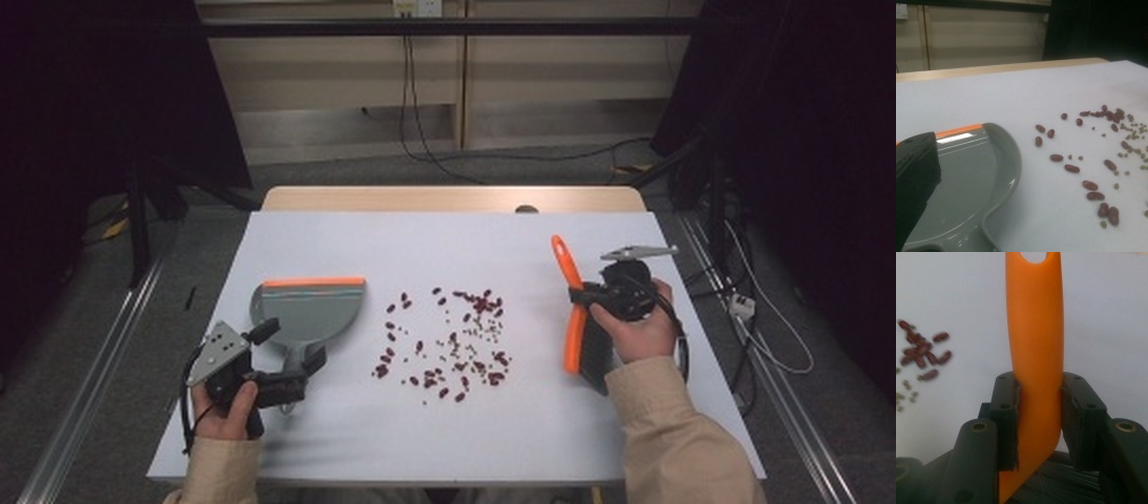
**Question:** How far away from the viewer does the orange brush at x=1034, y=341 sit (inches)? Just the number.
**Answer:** 3.4

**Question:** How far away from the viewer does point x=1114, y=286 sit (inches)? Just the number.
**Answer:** 9.5

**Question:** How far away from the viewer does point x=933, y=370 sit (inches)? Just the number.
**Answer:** 8.1

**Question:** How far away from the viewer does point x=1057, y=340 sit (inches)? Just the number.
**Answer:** 3.5

